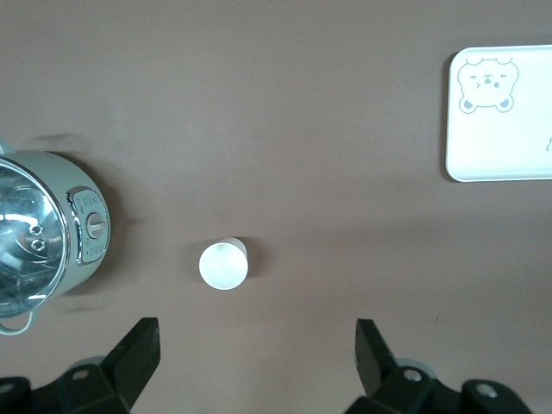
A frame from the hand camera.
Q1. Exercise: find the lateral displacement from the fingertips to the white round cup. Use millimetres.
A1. Approximately 76 millimetres left.

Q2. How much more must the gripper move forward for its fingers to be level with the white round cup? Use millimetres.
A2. That'd be 349 millimetres.

